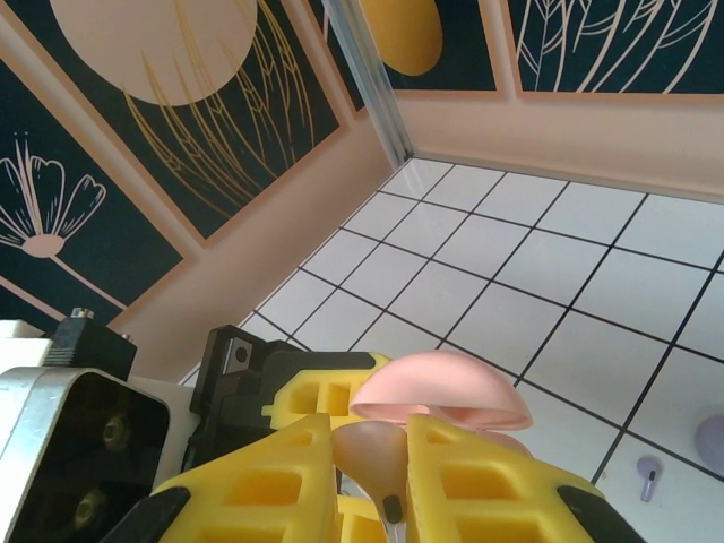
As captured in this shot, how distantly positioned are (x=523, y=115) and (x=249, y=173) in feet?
1.380

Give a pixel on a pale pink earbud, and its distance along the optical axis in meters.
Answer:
(390, 458), 0.087 meters

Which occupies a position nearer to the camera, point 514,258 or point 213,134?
point 514,258

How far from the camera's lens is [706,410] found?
1.207 ft

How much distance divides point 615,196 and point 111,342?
60.3 cm

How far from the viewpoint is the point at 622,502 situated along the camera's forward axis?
347 millimetres

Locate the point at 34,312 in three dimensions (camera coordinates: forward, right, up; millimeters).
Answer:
(567, -419, -47)

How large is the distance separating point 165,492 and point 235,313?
0.716m

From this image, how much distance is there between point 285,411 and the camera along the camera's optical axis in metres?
0.140

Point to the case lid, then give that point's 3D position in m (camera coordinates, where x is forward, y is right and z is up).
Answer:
[441, 393], at (0.110, 0.020, -0.029)

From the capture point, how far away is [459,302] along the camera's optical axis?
55.0cm

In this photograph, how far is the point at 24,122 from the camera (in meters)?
0.506

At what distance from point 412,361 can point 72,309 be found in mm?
625

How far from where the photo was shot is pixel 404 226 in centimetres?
69.7

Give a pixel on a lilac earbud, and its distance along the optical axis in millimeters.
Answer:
(648,472), 353 millimeters

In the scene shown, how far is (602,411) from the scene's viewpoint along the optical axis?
0.399m

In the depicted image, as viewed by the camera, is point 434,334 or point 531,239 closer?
point 434,334

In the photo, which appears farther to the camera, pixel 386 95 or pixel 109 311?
pixel 386 95

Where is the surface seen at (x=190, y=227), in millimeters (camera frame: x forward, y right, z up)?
(669, -257, 72)

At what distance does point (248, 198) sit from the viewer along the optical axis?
71.6cm
